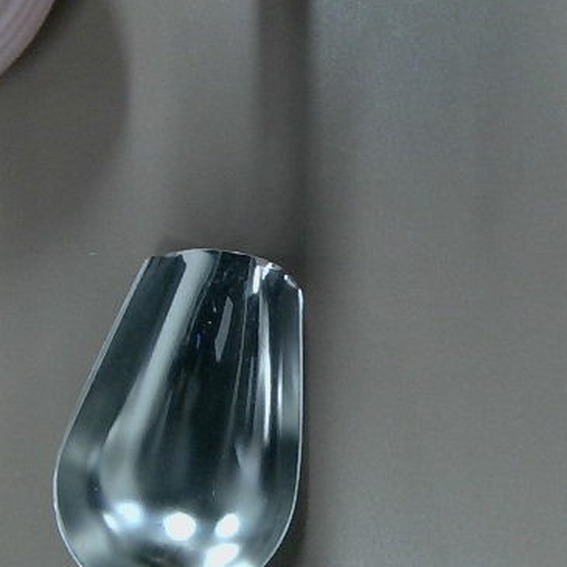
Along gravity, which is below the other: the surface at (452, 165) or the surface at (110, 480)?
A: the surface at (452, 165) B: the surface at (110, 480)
A
